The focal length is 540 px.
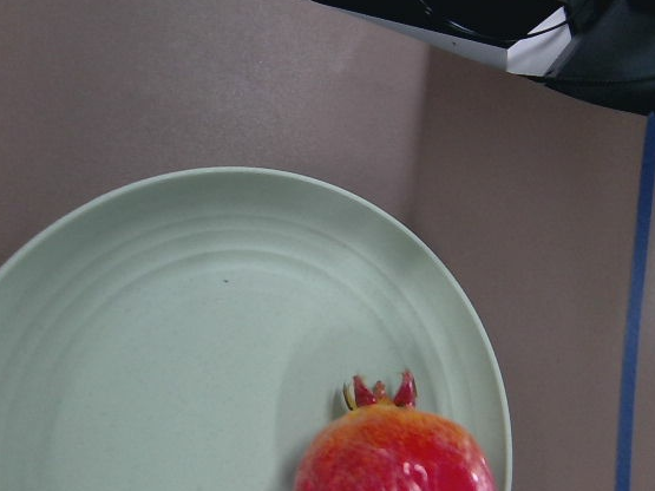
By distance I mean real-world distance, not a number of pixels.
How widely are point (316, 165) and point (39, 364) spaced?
157 millimetres

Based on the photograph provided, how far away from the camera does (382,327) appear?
0.891ft

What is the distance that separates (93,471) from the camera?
233 mm

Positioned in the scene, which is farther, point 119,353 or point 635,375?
point 635,375

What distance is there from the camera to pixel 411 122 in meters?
0.295

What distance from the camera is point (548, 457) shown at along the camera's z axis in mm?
277

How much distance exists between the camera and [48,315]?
0.763 feet

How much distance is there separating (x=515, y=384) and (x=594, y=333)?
0.178 feet

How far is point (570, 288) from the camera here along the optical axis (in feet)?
0.963

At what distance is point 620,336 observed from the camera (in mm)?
295

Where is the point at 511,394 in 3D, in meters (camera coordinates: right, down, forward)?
(0.093, 0.075, 0.277)

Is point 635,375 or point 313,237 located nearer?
point 313,237

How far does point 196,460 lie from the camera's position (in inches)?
9.71

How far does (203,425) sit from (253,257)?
0.261 feet

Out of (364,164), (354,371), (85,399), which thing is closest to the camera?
(85,399)

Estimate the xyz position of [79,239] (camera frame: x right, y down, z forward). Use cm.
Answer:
(-10.7, -0.3, 23.6)

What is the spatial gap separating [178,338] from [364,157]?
131 mm

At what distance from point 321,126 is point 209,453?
17.0 cm

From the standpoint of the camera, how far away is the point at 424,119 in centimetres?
29.6

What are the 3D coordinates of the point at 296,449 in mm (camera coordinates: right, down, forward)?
(-14, 96, 259)

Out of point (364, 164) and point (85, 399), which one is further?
point (364, 164)

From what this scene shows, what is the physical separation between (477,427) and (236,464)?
0.383 ft

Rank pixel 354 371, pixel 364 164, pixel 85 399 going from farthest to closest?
pixel 364 164
pixel 354 371
pixel 85 399
